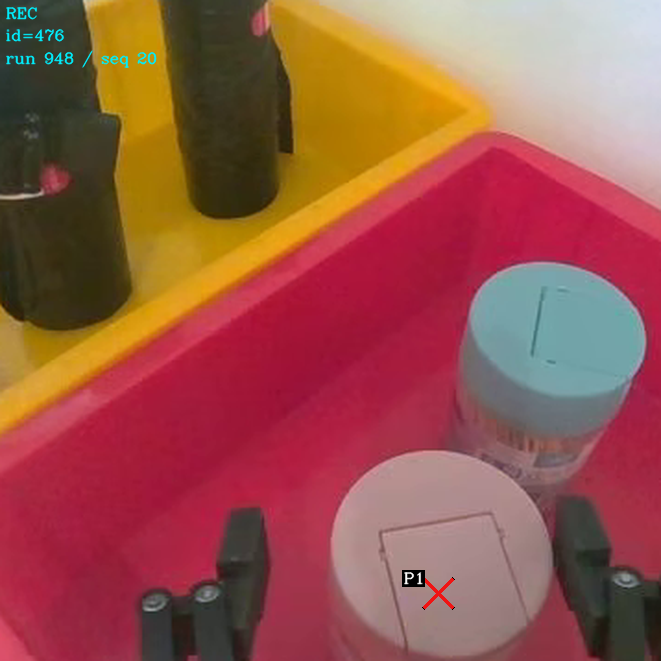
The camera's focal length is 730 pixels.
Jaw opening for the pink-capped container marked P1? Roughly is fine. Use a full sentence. The width across the pink-capped container marked P1 works out to 5 cm.
